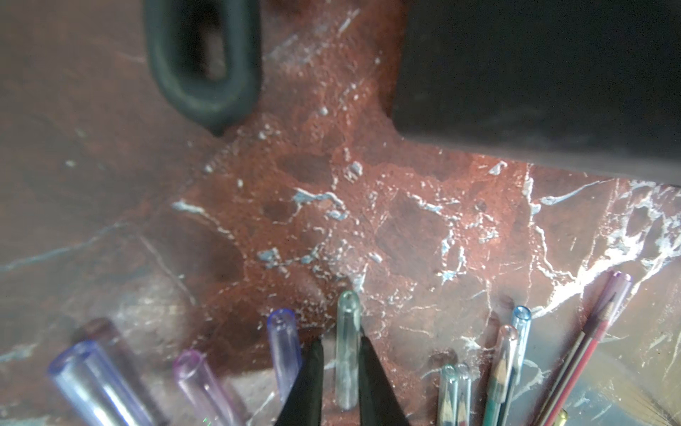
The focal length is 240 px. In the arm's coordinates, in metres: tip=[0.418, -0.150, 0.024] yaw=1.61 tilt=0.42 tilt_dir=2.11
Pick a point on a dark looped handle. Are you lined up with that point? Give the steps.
Dark looped handle: at (214, 102)
Spot straight below the gripper: (338, 344)
Error right in the image ≈ -0.033 m
Error up in the image ≈ 0.082 m
Image right, in the arm's axes = (cos(yaw), sin(yaw)) = (cos(1.61), sin(1.61)) = (-0.039, 0.999)
Image up, in the arm's axes = (-sin(yaw), cos(yaw)) = (-0.999, -0.039)
Move = error right × image right + error up × image up = -0.033 × (-0.039, 0.999) + 0.082 × (-0.999, -0.039) = (-0.081, -0.036) m
New position = tip + move = (0.418, -0.150) + (-0.081, -0.036) = (0.337, -0.186) m
Distance to move = √((-0.081)² + (-0.036)²) = 0.089 m
Lined up (within 0.02 m)? 0.089 ≥ 0.02, so no
